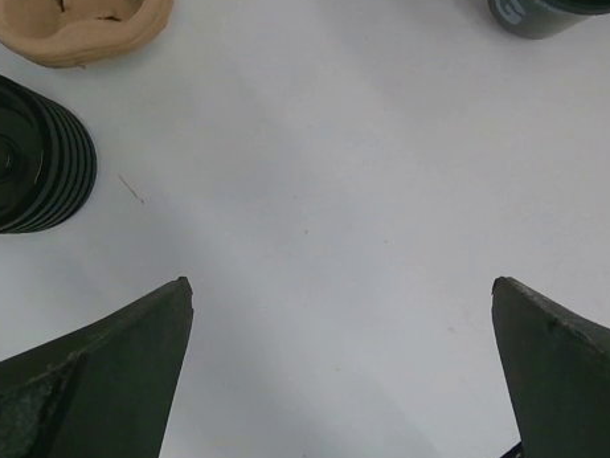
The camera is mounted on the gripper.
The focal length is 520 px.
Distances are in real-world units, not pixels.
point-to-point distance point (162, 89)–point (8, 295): 17.8 cm
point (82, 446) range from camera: 9.1 cm
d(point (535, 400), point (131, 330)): 9.0 cm
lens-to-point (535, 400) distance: 11.2 cm
